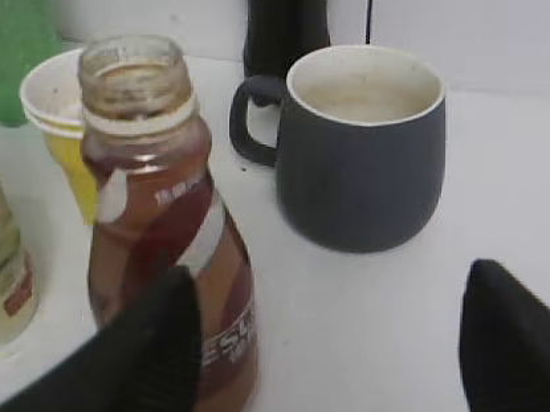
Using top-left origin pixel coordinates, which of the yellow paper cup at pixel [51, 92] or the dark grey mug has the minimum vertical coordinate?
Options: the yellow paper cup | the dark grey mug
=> the yellow paper cup
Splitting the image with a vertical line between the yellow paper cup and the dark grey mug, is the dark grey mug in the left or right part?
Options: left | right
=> right
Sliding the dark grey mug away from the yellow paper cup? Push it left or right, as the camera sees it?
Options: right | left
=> right
